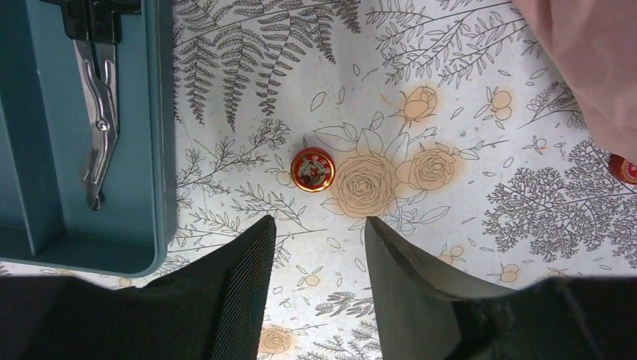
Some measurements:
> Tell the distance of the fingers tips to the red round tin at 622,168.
17.8 cm
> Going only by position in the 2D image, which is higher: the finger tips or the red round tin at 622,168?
the red round tin at 622,168
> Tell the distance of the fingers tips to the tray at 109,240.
15.3 cm
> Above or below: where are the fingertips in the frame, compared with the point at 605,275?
above
